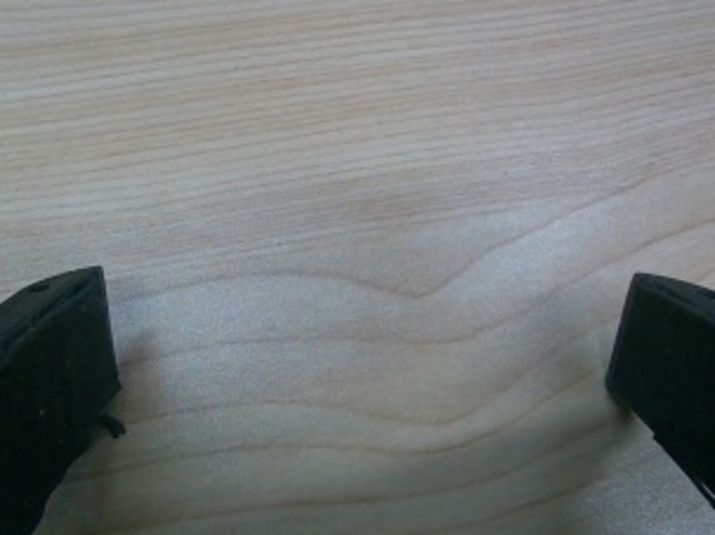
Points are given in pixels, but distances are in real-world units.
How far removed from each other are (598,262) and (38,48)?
0.14 m

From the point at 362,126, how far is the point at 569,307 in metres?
0.06

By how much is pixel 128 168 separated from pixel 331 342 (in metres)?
0.06

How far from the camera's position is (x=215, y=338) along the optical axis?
0.10m

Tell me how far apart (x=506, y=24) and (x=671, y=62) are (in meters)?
0.04

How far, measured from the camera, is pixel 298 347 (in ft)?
0.34

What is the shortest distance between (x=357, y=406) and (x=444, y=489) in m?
0.02

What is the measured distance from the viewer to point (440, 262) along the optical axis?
11.4 centimetres

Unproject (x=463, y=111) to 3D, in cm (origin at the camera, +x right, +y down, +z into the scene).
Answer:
(2.6, -3.8, 12.9)

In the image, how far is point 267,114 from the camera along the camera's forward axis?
124 mm

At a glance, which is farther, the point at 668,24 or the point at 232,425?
the point at 668,24

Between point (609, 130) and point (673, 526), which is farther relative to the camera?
point (609, 130)

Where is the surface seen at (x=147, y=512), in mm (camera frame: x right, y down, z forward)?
(-38, 44, 88)

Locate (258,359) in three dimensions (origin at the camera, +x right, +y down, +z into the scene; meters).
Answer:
(-0.020, 0.018, 0.101)

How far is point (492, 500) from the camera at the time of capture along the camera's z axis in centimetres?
9.6

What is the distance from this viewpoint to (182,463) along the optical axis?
0.09m

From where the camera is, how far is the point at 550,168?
0.409 feet

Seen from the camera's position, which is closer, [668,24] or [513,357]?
[513,357]

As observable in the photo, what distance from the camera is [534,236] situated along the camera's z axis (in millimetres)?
119

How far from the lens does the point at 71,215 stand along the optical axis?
10.8 cm

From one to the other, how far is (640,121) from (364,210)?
7.3cm
